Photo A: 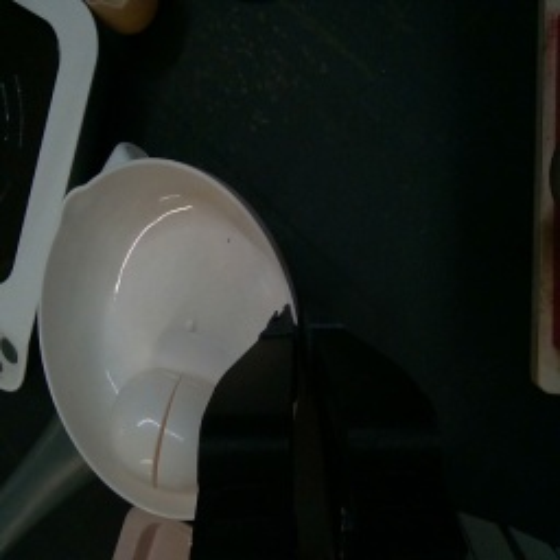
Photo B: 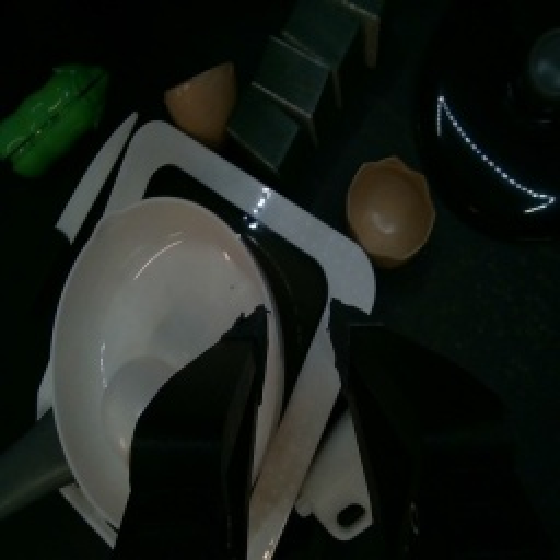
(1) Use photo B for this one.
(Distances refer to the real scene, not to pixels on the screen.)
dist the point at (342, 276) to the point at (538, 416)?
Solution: around 7.7 cm
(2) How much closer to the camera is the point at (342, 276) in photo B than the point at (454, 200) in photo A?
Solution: 4.5 cm
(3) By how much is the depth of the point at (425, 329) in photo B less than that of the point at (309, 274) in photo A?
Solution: 4.5 cm
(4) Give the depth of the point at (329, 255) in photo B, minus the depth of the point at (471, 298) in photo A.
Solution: -4.4 cm
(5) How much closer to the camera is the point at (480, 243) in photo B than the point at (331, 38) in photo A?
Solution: 4.0 cm
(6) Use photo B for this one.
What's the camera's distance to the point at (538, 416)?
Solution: around 11.5 cm
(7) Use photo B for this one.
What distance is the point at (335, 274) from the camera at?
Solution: around 11.3 cm
